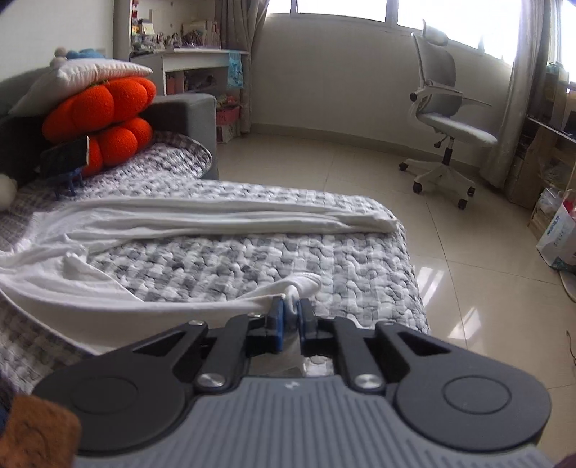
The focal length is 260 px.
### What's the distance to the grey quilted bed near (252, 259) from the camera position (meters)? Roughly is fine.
0.33 meters.

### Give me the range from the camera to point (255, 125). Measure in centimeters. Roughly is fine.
215 centimeters.

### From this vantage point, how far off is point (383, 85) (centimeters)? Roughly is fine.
173 centimeters.

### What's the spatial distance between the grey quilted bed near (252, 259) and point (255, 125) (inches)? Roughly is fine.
82 inches.

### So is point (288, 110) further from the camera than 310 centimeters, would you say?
No.

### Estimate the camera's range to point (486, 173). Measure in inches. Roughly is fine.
66 inches.

